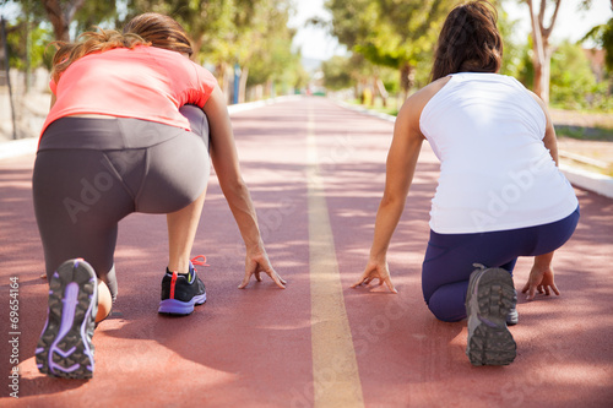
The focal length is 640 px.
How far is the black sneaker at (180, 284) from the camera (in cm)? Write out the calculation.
Edge pixels: (190, 260), (190, 314)
Actual size parallel to the image plane ≈ 28.7 cm
Apparent size = 314 - 260 = 54 px
Depth = focal length × actual size / apparent size = 640 × 28.7 / 54 = 340.1 cm
